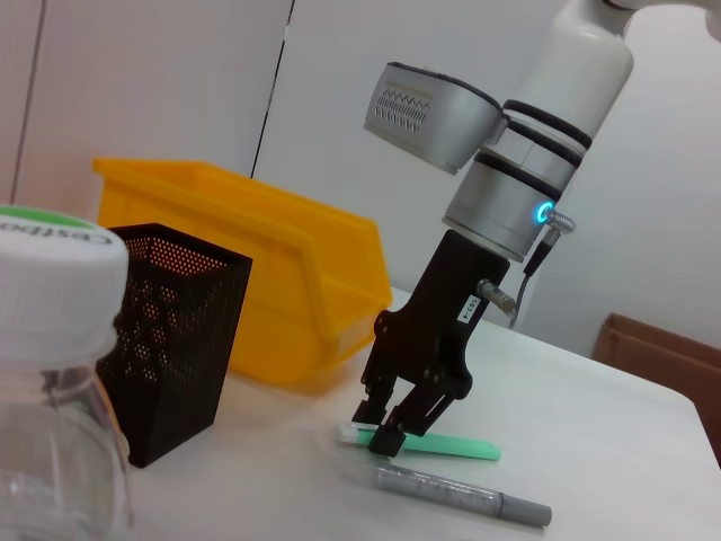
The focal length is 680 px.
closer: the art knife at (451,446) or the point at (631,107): art knife at (451,446)
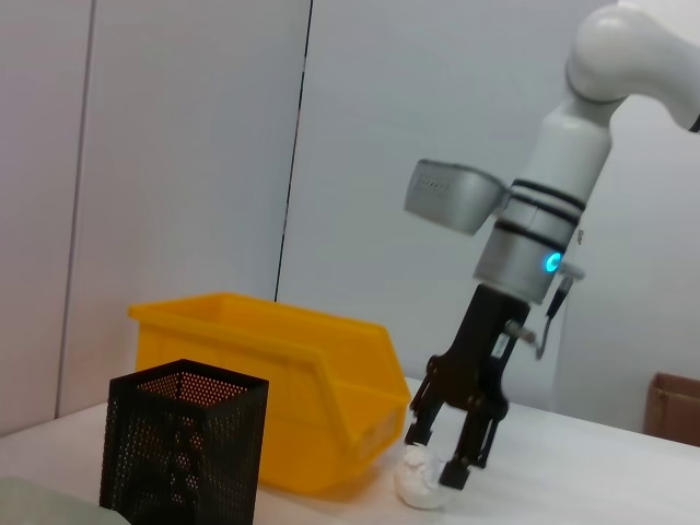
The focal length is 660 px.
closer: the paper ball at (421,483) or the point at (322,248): paper ball at (421,483)
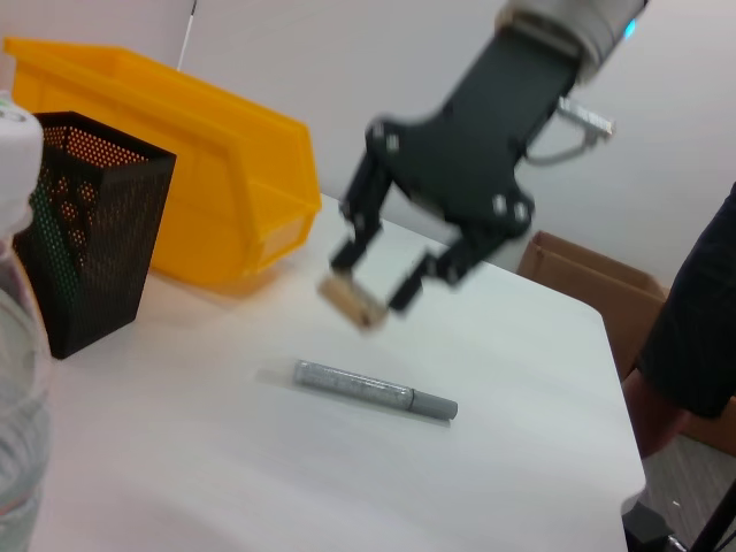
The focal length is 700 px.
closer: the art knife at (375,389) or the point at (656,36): art knife at (375,389)
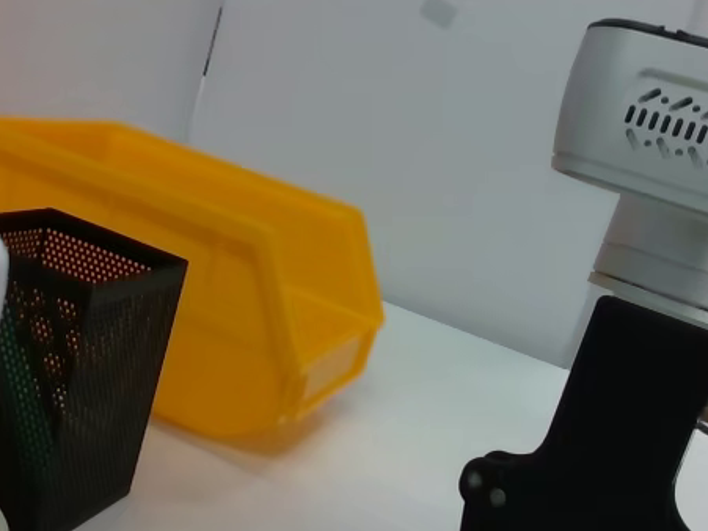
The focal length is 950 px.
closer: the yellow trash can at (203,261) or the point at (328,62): yellow trash can at (203,261)
